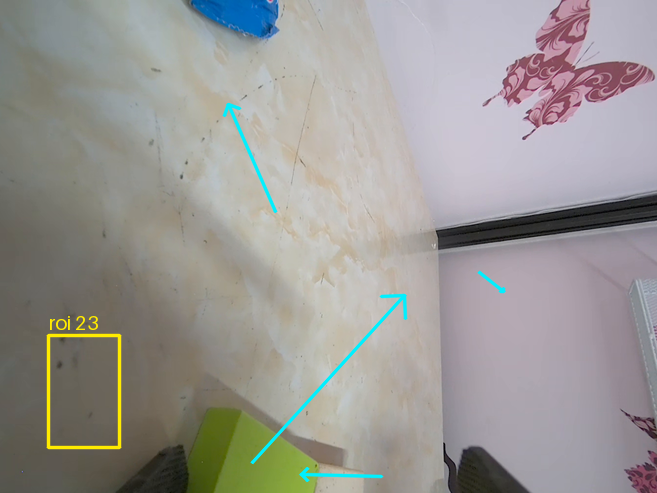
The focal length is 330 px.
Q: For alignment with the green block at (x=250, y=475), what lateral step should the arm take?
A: Left: 2.0 cm
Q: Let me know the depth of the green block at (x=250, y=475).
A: 10.0 cm
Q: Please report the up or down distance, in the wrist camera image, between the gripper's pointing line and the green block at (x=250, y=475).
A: Down: 0.6 cm
